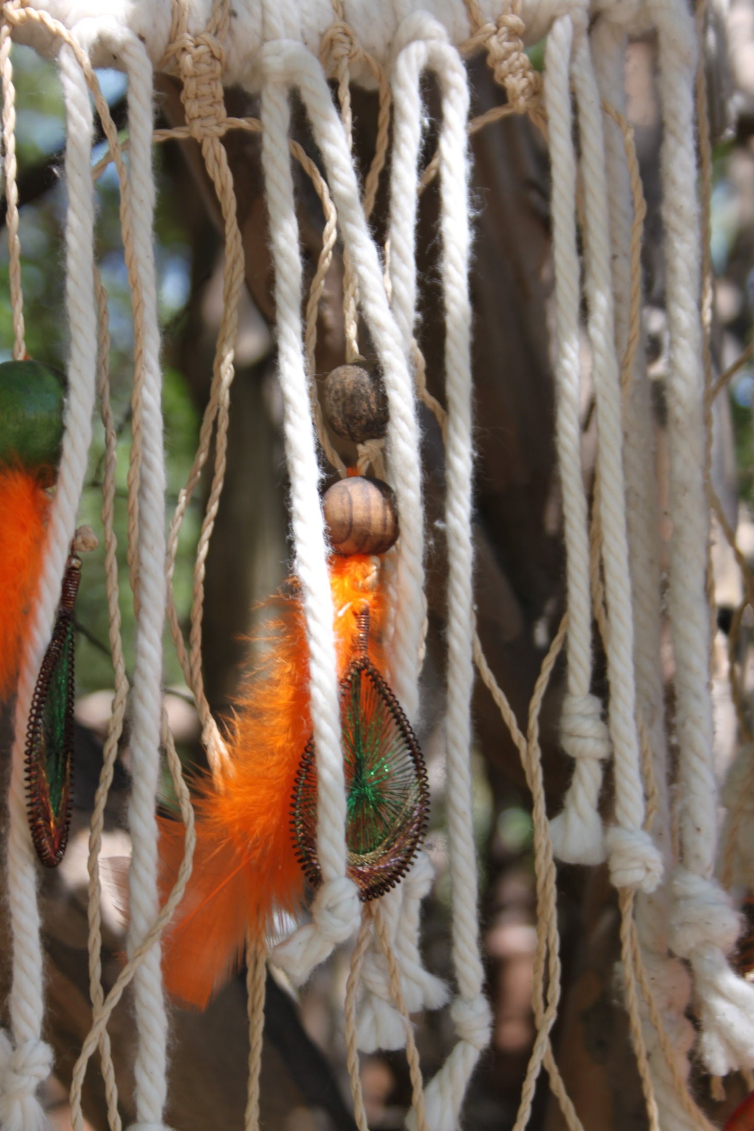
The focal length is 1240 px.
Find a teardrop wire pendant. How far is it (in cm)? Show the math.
Pixel: (55, 730)
Edge pixels: (45, 867), (72, 552)
Span in the image = sqrt((72 - 45)**2 + (867 - 552)**2) = 316 px
Real span ~ 8.1 cm
Distance = focal length * real span / span in the image = 1240 * 8.1 / 316 = 31.8 cm
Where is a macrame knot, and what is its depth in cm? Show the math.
Pixel: (586, 781)
Edge pixels: (579, 862), (588, 692)
Span in the image = sqrt((588 - 579)**2 + (862 - 692)**2) = 170 px
Real span ~ 4.7 cm
Distance = focal length * real span / span in the image = 1240 * 4.7 / 170 = 34.3 cm
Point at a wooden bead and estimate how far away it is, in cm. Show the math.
Pixel: (361, 516)
Edge pixels: (346, 478), (374, 553)
Span in the image = sqrt((374 - 346)**2 + (553 - 478)**2) = 80 px
Real span ~ 2.1 cm
Distance = focal length * real span / span in the image = 1240 * 2.1 / 80 = 32.5 cm
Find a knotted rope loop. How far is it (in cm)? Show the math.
Pixel: (202, 83)
Edge pixels: (198, 35), (206, 136)
Span in the image = sqrt((206 - 198)**2 + (136 - 35)**2) = 101 px
Real span ~ 2.7 cm
Distance = focal length * real span / span in the image = 1240 * 2.7 / 101 = 33.1 cm
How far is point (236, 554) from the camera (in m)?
0.42
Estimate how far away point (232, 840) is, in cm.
33.6
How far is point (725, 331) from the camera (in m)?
0.42
